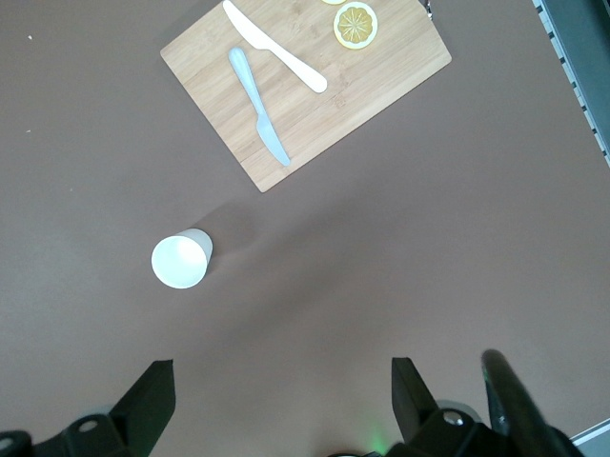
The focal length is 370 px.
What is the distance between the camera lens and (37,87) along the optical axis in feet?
1.710

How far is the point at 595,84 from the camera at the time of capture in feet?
1.742

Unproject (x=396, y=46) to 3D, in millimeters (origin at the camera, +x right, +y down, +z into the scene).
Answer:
(122, -253, 504)

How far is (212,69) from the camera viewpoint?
507 millimetres

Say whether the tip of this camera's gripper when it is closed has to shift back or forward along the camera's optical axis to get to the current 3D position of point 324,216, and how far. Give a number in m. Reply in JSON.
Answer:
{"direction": "forward", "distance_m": 0.410}

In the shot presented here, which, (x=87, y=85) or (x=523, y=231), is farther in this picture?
(x=523, y=231)

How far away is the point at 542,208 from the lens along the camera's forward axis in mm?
575

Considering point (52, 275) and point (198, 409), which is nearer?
point (52, 275)

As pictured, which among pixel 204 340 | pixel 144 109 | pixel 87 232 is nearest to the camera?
pixel 144 109

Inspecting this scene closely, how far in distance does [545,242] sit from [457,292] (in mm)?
161

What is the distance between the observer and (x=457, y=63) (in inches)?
20.49

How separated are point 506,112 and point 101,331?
2.407 feet

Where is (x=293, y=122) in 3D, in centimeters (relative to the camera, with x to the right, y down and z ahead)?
(-2.0, -15.4, 52.6)

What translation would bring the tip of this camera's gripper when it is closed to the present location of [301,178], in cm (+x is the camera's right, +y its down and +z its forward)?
(0.3, -13.8, 39.5)

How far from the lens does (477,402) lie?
0.665m

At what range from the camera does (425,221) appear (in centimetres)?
57.8

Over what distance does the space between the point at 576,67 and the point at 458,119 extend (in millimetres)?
179

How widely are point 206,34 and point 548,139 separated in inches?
20.41

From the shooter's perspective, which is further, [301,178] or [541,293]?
[541,293]

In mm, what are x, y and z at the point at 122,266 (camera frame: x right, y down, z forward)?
(-297, 58, 591)

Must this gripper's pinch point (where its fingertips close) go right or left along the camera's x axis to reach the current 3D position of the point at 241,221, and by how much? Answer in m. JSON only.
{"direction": "left", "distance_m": 0.091}

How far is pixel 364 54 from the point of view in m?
0.505

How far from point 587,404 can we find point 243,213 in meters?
0.708

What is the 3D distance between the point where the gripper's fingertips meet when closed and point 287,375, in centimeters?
52.1

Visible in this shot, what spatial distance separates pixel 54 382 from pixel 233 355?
1.059 ft

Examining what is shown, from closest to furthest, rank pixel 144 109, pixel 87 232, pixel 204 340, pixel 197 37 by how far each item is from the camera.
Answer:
1. pixel 197 37
2. pixel 144 109
3. pixel 87 232
4. pixel 204 340

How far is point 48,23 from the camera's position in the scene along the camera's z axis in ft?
1.644
